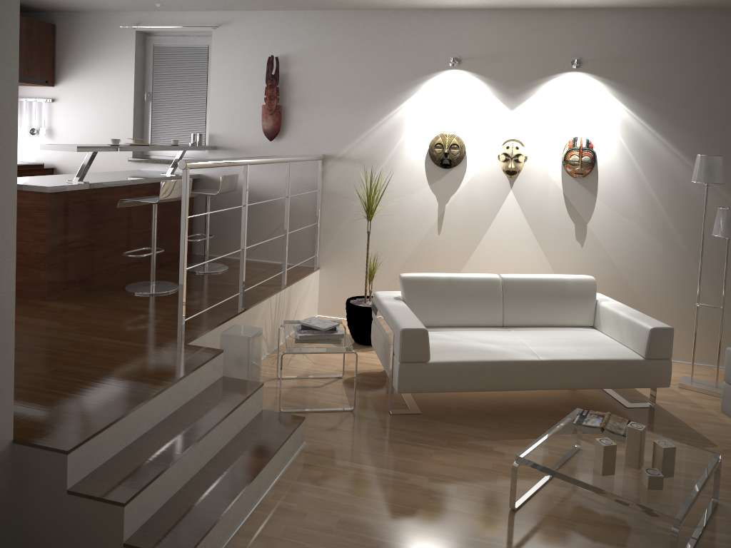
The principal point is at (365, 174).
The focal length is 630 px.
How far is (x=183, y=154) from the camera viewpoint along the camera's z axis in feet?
18.7

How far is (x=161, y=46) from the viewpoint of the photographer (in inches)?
247

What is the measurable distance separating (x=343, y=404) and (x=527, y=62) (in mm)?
3082

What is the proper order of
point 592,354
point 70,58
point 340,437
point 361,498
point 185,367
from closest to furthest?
point 361,498 < point 185,367 < point 340,437 < point 592,354 < point 70,58

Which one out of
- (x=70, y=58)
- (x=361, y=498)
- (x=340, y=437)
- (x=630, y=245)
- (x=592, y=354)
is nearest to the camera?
(x=361, y=498)

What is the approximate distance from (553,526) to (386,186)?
9.14 feet

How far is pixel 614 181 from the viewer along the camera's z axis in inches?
199

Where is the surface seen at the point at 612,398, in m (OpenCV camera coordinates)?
(1.66, 1.51, 4.20)

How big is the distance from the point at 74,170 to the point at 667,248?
563cm

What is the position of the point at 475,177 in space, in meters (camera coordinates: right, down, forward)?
(0.94, 0.03, 5.36)

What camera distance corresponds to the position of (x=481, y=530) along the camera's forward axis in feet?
8.87

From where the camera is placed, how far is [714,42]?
15.8 ft

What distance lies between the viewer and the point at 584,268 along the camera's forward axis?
5.15 meters

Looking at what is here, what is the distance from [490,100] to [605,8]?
1157mm

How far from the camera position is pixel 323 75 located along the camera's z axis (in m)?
5.68

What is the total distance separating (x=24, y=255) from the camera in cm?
429

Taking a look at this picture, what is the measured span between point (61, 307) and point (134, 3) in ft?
9.64

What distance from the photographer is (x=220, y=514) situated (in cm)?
249

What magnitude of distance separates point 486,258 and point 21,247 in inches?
140

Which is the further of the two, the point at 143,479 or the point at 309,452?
the point at 309,452

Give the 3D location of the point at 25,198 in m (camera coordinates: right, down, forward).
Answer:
(-2.32, 0.17, 4.26)

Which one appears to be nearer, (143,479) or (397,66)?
(143,479)

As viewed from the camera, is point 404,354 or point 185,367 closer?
point 185,367
